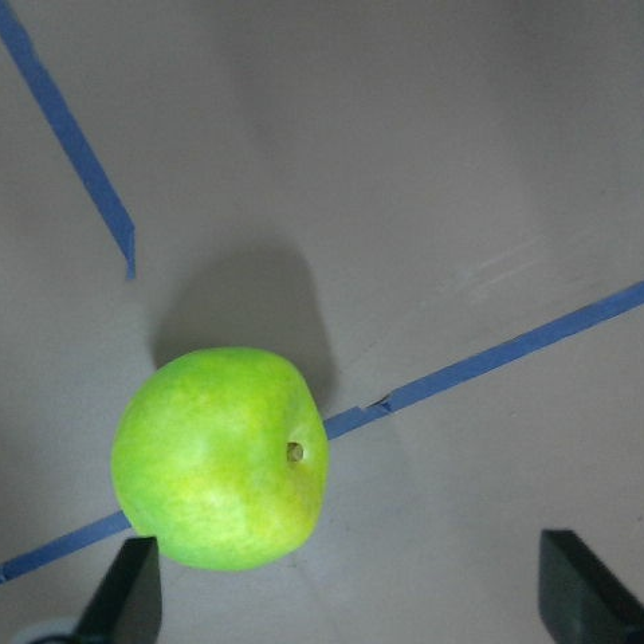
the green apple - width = 8.0 cm
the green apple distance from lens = 20.8 cm
